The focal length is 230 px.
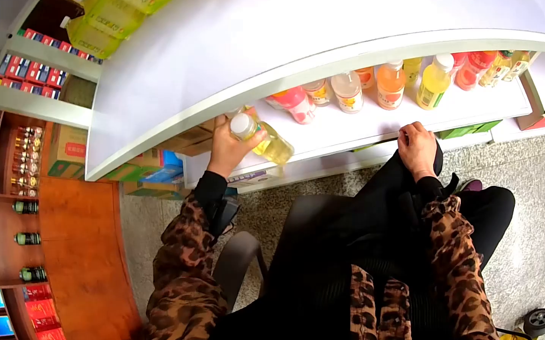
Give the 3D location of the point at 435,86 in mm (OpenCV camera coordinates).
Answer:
(338, -185, 383)

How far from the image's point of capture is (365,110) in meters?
0.551

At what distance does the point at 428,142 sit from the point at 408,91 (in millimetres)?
184

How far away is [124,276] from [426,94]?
2.287 metres

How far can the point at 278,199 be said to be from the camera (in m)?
1.082

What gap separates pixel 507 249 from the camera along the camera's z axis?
61.1 cm

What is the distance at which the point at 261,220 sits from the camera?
110.3cm

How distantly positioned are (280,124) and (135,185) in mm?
745

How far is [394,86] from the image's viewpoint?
421 mm

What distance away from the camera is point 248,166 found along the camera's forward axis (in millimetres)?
656

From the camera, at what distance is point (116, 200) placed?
1.641m

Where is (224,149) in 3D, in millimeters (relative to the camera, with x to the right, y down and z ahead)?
(-84, -36, 402)

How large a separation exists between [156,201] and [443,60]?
5.616 ft

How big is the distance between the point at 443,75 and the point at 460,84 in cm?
18.0

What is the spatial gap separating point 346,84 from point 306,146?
184 millimetres

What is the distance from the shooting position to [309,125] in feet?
1.898

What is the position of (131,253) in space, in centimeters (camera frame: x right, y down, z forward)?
(-120.4, 66.9, 161.1)

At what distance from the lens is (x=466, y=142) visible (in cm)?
74.4
